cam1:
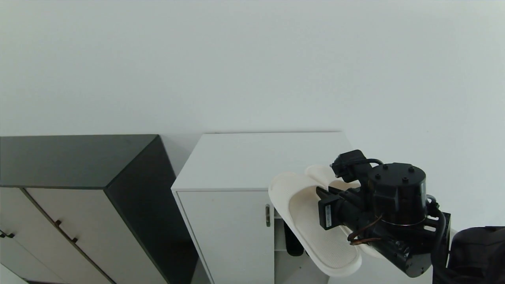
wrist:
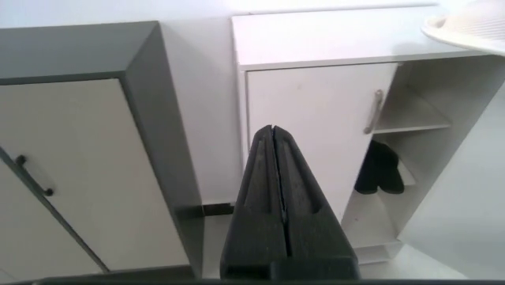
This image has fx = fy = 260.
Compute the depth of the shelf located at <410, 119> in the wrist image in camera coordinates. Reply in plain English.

The estimated depth of the shelf located at <410, 119> in the wrist image from the camera is 62.5 cm.

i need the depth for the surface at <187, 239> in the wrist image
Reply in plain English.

From the lens, the surface at <187, 239> in the wrist image is about 72.9 cm away.

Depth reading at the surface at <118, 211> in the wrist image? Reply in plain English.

Measured from the camera, the surface at <118, 211> in the wrist image is 59.3 cm away.

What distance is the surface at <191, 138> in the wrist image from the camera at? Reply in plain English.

The distance between the camera and the surface at <191, 138> in the wrist image comes out to 83.3 cm.

